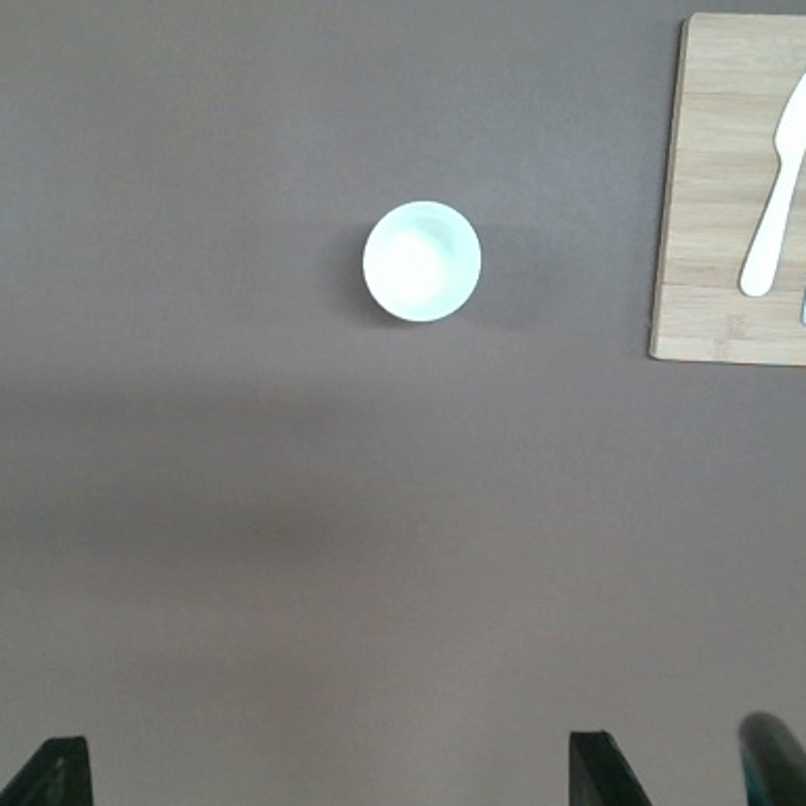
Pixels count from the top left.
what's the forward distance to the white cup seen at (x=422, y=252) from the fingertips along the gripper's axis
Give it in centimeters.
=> About 39.8 centimeters.
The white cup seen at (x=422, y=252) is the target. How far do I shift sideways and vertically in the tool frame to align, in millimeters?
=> To line the gripper up with the white cup seen at (x=422, y=252) in its own frame, it should move 42 millimeters to the right and 147 millimeters up.
